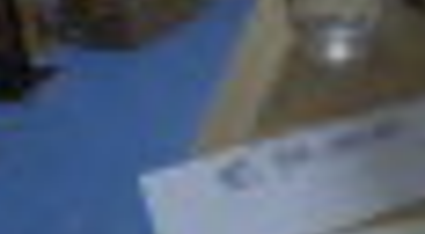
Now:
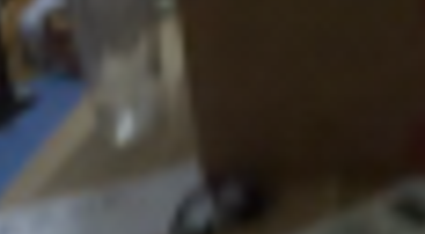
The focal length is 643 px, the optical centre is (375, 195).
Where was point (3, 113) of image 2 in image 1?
[20, 84]
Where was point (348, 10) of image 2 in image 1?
out of view
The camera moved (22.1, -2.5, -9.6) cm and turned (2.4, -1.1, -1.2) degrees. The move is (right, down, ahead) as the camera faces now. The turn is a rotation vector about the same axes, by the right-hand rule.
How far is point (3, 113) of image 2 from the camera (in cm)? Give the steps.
Match in image 1: (20, 84)
Lens distortion: too large to triangulate
Depth ≈ 225.8 cm
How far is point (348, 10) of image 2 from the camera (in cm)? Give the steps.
Match in image 1: out of view, so can't triangulate
Depth ≈ 41.9 cm
